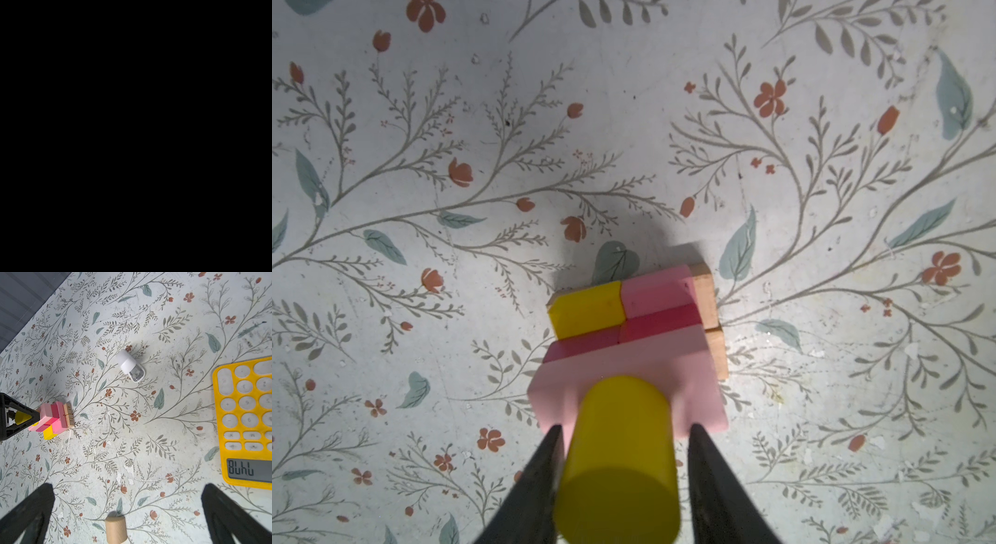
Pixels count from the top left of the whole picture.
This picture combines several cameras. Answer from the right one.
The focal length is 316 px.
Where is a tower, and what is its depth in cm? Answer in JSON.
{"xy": [653, 297], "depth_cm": 12.2}
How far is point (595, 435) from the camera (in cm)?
7.7
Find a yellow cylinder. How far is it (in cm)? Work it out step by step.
Pixel: (620, 449)
Edges: (566, 460), (675, 460)
Apparent size = 675 - 566 = 109 px
True size ≈ 2.6 cm
Distance = focal length * true size / apparent size = 316 * 2.6 / 109 = 7.5 cm
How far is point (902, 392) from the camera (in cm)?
16.0
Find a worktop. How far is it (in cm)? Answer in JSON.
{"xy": [371, 129], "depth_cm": 13.9}
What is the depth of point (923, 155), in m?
0.129
